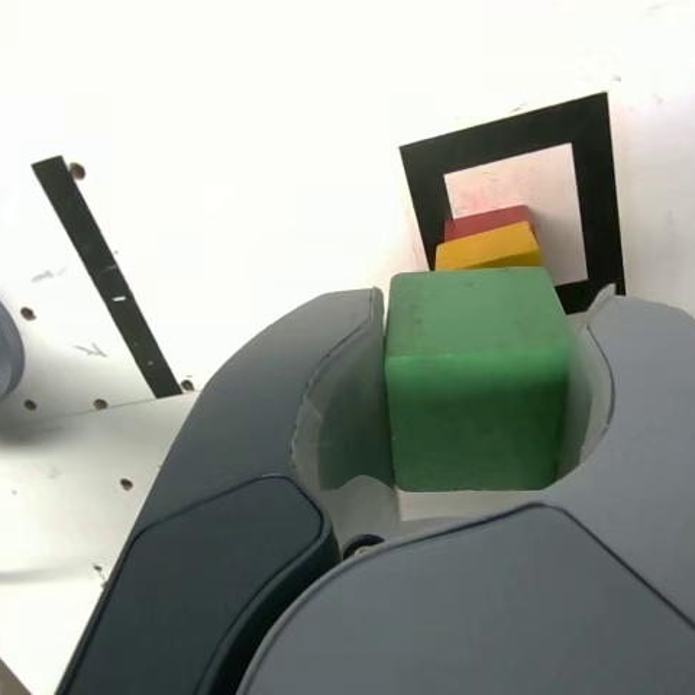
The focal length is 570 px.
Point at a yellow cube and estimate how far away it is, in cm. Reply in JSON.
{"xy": [503, 246], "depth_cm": 22.1}
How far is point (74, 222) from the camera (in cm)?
30.9
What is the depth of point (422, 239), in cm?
29.4
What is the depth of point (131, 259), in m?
0.32
